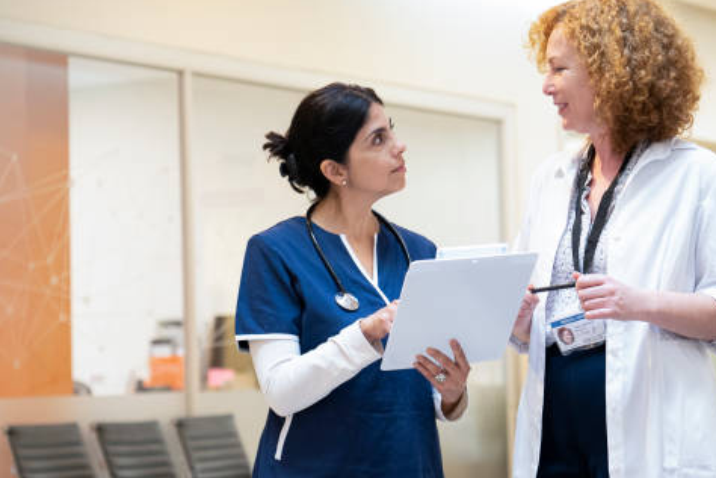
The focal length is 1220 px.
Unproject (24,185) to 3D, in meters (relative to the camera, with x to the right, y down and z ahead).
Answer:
(-1.60, -0.26, 5.89)

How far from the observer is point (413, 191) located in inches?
313

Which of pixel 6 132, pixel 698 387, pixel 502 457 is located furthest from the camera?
pixel 502 457

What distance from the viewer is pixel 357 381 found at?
2719 mm

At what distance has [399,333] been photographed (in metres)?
2.50

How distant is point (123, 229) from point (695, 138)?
5262 mm

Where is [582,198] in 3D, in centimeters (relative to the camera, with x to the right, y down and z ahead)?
(49, -9, 266)

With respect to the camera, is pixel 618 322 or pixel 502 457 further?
pixel 502 457

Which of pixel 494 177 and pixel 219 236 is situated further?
pixel 494 177

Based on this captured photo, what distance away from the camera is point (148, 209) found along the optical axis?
254 inches

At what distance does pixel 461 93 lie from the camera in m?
8.16

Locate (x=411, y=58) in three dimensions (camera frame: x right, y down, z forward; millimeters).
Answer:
(344, -1159, 7817)

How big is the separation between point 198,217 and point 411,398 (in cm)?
401

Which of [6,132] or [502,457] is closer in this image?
[6,132]

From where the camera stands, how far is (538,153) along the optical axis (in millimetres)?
8800

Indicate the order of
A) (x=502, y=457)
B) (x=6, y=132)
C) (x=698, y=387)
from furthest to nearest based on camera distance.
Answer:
(x=502, y=457) → (x=6, y=132) → (x=698, y=387)

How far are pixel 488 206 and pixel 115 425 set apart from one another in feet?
11.4

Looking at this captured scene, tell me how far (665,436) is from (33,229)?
4127mm

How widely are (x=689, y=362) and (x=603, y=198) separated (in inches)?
15.3

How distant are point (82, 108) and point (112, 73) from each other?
26cm

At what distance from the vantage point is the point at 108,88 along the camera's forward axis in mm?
6231

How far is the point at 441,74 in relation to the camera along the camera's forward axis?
803 cm

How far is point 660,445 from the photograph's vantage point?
2436mm
